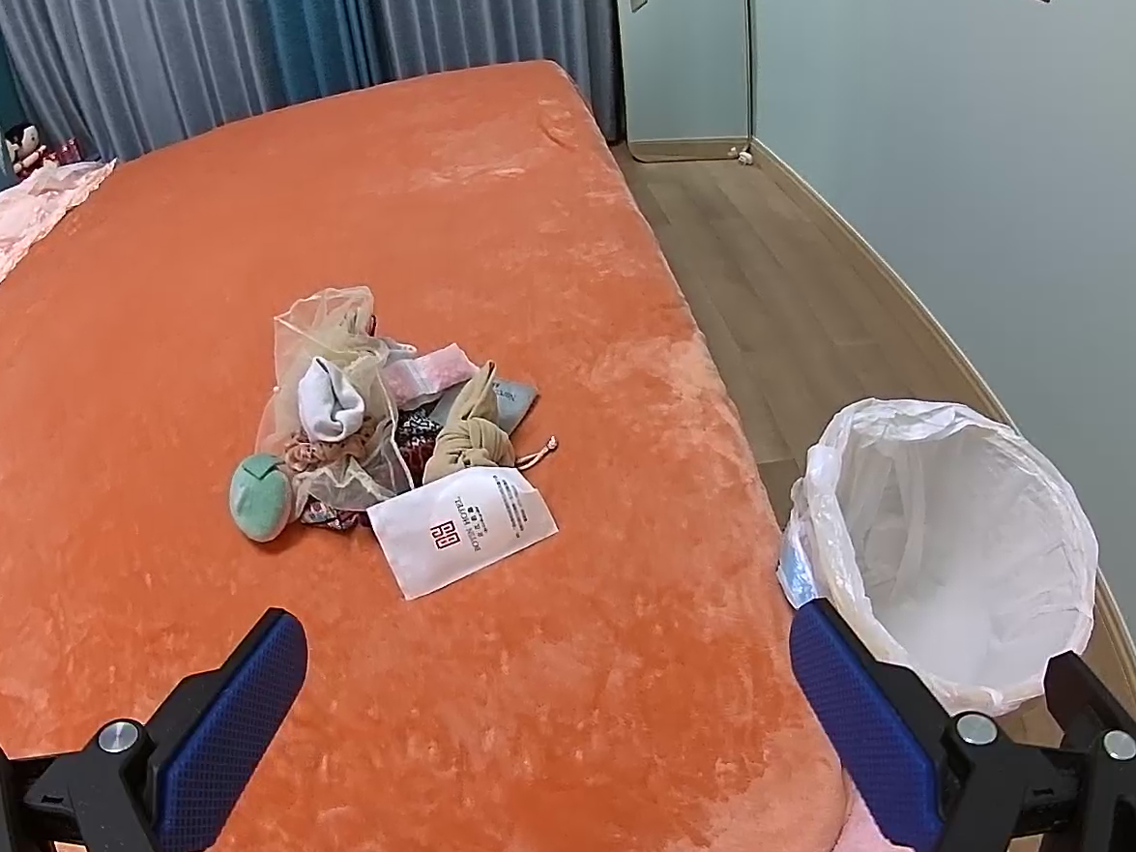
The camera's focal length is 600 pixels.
Operator: To bring the white sock at (x=336, y=400) to the middle of the view, should the viewport pan right or left?
Options: right | left
Robot: left
Operator: Rotating the image by a half turn, which half holds the white sock at (x=336, y=400), right or left?
Options: right | left
Robot: right
Operator: Scrolling through this picture from its upper end, which of the flat white paper packet at (x=458, y=532) or the white sock at (x=336, y=400) do you come across first?
Options: the white sock | the flat white paper packet
Robot: the white sock
